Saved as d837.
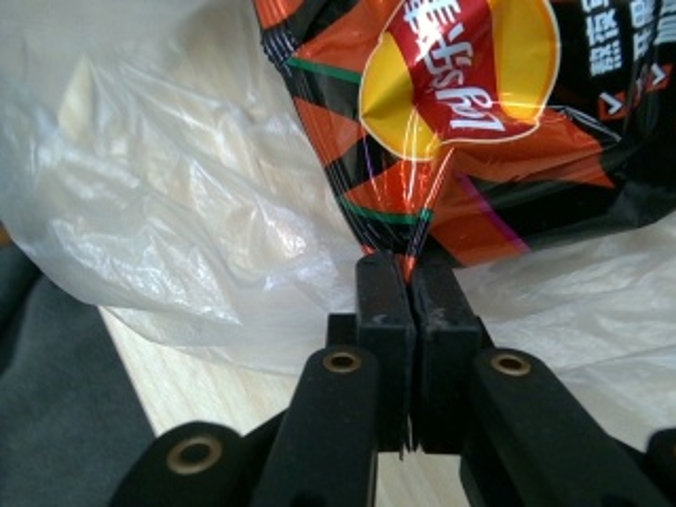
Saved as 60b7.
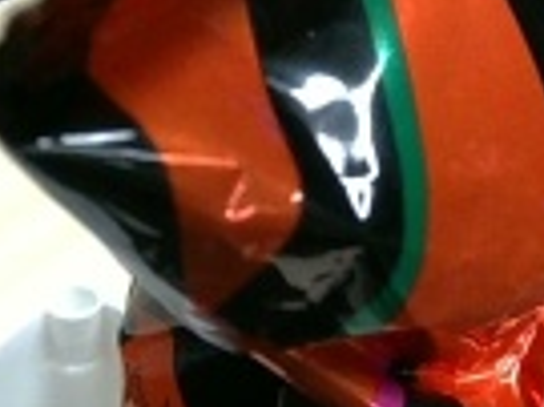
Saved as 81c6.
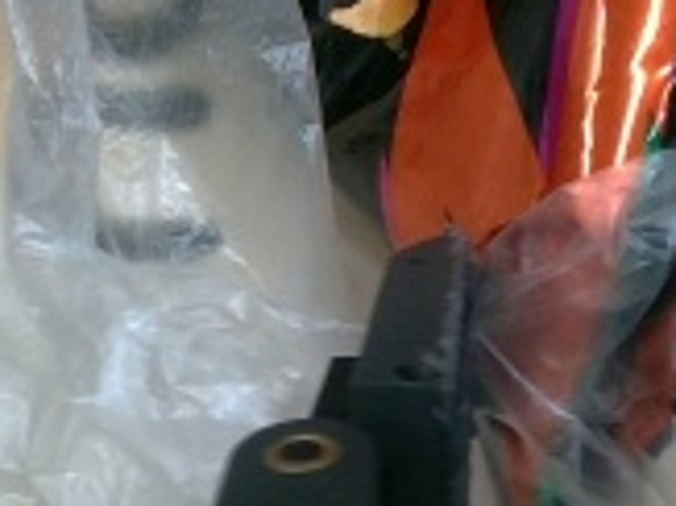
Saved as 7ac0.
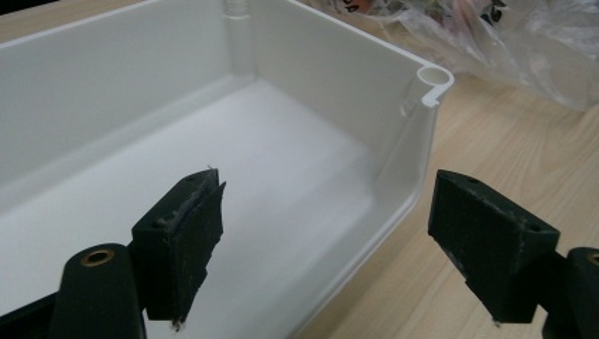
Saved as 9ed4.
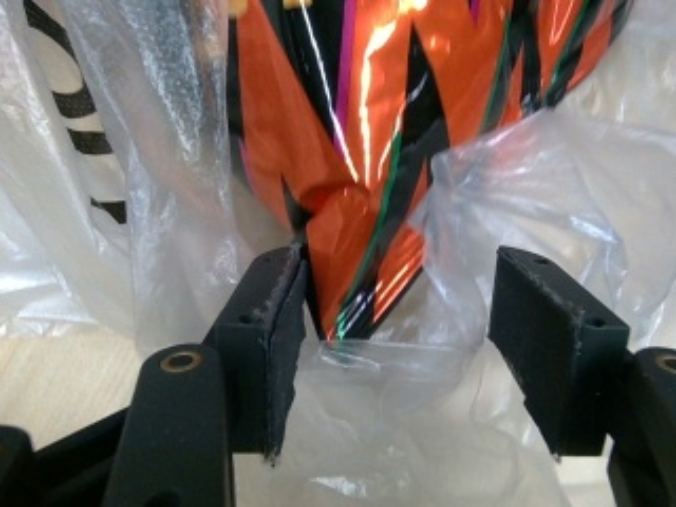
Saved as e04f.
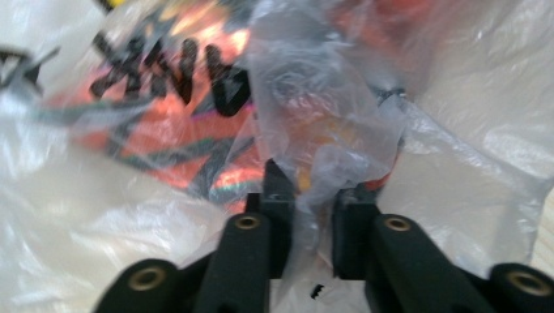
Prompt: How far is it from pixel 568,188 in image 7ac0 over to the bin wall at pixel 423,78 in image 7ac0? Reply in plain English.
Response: The distance is about 0.150 m.

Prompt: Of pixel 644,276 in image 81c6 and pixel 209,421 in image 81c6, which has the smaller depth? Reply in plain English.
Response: Pixel 644,276 in image 81c6.

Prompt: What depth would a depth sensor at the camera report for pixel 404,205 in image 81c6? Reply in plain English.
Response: I'd say 0.119 m.

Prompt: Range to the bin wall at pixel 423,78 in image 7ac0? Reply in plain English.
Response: 0.165 m.

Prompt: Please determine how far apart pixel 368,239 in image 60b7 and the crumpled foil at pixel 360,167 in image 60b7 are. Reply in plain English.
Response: roughly 0.006 m

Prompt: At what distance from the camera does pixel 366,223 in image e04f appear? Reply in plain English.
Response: Roughly 0.077 m from the viewpoint.

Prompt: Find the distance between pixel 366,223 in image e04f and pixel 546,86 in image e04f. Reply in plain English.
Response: That's roughly 0.180 m.

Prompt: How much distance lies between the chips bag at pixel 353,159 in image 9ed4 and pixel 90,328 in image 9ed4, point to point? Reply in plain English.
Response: Roughly 0.101 m in a straight line.

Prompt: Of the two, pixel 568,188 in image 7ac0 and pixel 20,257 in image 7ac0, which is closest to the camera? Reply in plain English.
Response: Pixel 20,257 in image 7ac0 is nearer the lens.

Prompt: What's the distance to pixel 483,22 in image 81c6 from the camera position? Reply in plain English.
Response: That's 0.122 m.

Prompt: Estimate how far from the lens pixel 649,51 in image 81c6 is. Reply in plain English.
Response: Somewhere near 0.116 m.

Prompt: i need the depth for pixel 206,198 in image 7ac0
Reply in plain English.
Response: Roughly 0.085 m from the viewpoint.

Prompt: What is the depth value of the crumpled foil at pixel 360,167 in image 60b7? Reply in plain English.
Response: I'd estimate 0.066 m.

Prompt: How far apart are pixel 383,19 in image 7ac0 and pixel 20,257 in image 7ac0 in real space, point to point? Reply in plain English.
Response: 0.327 m

